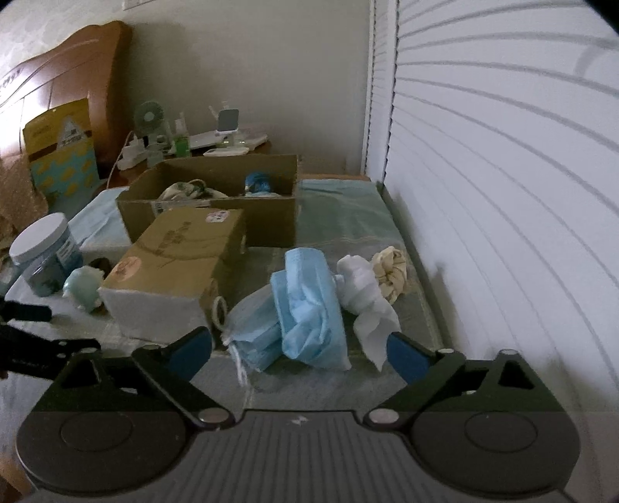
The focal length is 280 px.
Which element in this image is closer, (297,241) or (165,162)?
(297,241)

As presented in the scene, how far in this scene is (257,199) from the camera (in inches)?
11.24

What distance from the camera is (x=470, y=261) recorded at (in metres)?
0.205

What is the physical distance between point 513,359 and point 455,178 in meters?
0.204

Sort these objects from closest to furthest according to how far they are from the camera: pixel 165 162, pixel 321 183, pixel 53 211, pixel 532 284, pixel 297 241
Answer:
pixel 532 284, pixel 297 241, pixel 165 162, pixel 321 183, pixel 53 211

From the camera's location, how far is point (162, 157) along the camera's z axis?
784mm

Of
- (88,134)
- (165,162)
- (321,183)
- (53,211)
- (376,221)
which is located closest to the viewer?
(376,221)

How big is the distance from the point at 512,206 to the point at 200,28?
1.056 m

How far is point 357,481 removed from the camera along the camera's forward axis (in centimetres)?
3.5

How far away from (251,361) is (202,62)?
1005mm

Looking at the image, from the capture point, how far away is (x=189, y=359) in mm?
110

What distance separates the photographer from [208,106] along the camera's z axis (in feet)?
2.875

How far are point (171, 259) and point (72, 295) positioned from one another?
0.420 ft

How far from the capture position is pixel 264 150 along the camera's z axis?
877 mm

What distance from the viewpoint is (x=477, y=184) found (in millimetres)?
191

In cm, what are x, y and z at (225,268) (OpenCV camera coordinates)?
(-6.1, 0.3, 23.5)

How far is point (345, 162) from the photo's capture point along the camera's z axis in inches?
39.42

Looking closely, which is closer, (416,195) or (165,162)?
(416,195)

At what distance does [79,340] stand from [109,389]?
0.192 m

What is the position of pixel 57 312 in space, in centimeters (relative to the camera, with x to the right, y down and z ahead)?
(-27.8, 5.5, 24.2)

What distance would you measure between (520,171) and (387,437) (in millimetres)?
174

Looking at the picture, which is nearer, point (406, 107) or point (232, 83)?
point (406, 107)

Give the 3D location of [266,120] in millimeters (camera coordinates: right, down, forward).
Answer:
(-115, -502, 912)
